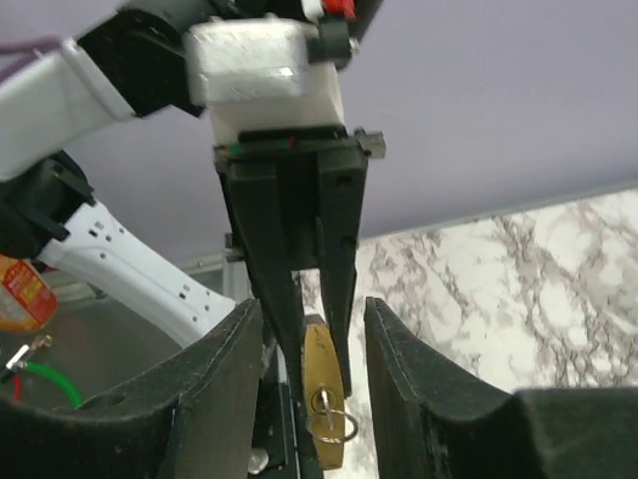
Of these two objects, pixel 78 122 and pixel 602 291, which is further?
pixel 602 291

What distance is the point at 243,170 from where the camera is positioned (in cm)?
20.5

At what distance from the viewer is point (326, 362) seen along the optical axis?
21.7cm

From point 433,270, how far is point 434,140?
0.203 m

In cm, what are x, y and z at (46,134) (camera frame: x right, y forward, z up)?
(-19.3, 34.2, 7.5)

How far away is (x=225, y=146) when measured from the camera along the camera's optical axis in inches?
8.39

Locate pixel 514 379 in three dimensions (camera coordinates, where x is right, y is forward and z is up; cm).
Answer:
(24.3, 58.0, -17.4)

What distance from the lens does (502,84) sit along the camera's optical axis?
694 mm

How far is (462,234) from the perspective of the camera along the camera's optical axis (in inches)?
30.58

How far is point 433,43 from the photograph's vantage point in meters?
0.641

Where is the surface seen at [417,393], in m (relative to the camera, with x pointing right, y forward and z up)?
(0.015, 0.073, -0.024)

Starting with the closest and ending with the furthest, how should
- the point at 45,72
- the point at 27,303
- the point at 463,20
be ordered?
the point at 45,72 < the point at 463,20 < the point at 27,303

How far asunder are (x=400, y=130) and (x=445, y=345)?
12.75 inches

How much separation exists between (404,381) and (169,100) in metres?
0.250

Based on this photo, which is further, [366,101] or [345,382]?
[366,101]

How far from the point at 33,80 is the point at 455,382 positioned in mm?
335

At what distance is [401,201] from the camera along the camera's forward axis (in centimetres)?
81.4

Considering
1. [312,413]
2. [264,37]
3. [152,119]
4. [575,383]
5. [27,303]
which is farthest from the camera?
[27,303]

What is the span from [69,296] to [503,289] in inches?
27.86

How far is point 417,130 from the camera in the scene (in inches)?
28.62

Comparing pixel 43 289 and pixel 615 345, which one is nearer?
pixel 615 345

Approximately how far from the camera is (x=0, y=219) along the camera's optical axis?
0.398 m

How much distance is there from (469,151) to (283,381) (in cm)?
45.9
